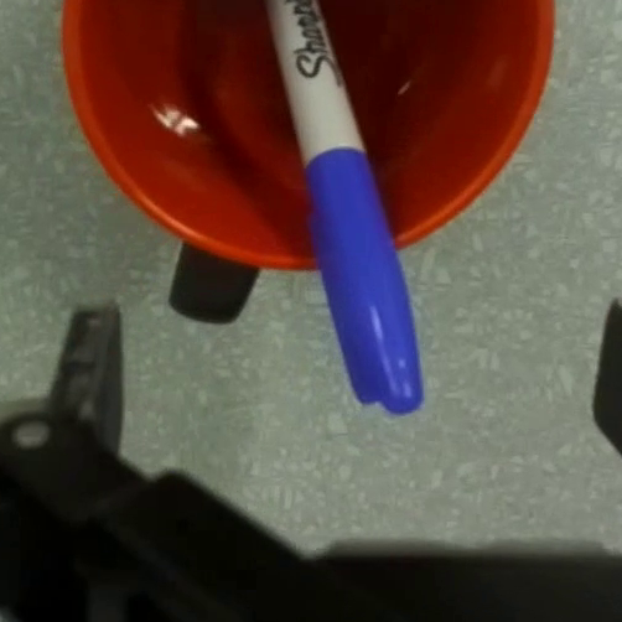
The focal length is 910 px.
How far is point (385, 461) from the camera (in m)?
0.292
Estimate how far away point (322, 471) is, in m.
0.295
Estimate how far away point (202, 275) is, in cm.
20.1
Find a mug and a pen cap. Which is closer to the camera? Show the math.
Mug: at (157, 76), depth ≈ 22.5 cm
Pen cap: at (362, 271), depth ≈ 16.4 cm
Compare the depths: 16.4 < 22.5
Closer to the camera: pen cap
